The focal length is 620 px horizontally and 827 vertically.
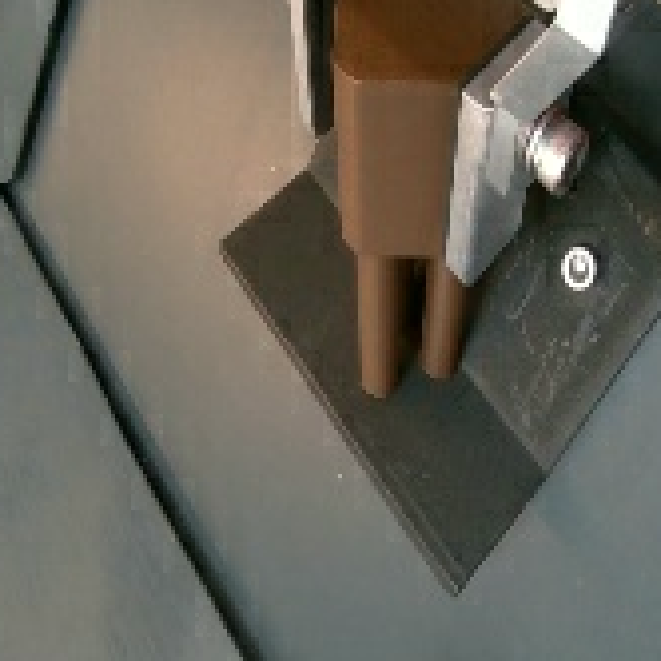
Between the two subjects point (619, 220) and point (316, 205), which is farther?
point (316, 205)

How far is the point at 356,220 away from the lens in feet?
0.448

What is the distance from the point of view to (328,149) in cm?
22.7

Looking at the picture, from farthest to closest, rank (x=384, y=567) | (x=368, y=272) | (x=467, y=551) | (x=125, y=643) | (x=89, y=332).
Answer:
(x=89, y=332) → (x=125, y=643) → (x=384, y=567) → (x=467, y=551) → (x=368, y=272)

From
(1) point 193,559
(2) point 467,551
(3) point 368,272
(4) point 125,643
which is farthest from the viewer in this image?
(1) point 193,559

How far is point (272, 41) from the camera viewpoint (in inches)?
9.76

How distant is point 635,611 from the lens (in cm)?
18.5

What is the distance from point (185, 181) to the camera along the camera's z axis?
28.8cm

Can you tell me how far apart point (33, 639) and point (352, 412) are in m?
0.187

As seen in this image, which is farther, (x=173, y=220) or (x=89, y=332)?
(x=89, y=332)

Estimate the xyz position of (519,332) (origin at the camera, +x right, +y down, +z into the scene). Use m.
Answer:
(0.059, 0.000, 0.191)

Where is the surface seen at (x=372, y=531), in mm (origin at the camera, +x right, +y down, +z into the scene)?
(17, 58, 243)

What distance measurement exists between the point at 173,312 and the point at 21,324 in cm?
10.2

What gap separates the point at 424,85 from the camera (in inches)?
4.36

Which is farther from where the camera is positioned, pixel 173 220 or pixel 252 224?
pixel 173 220

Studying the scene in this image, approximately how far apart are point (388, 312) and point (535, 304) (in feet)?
0.166

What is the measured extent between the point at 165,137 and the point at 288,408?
0.114 metres

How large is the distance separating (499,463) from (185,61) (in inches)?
7.52

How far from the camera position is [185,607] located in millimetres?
289

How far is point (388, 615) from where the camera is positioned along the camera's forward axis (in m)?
0.242

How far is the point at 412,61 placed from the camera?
0.369ft

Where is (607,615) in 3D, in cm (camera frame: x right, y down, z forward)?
(8.6, 6.7, 19.0)

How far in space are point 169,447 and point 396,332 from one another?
0.567 ft
